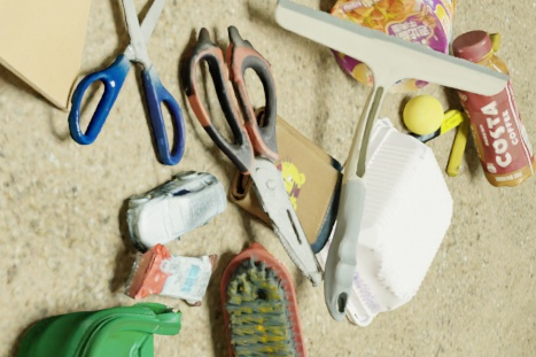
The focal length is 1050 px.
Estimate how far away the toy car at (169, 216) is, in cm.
77.1
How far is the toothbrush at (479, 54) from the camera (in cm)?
118.0
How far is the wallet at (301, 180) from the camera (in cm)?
88.8
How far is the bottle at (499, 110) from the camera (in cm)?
113.3
